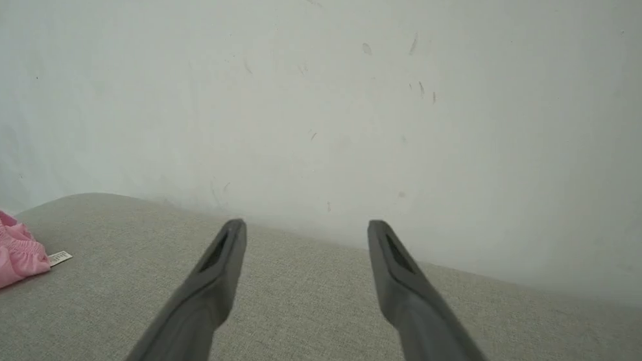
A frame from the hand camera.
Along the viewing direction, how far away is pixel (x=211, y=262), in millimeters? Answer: 90 mm
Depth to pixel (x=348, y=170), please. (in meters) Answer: 0.534 m
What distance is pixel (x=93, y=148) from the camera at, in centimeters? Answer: 77.7 cm
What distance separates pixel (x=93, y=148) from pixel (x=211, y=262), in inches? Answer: 34.8 in
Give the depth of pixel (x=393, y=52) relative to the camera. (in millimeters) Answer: 438 mm
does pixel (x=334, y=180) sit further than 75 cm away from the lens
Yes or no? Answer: no
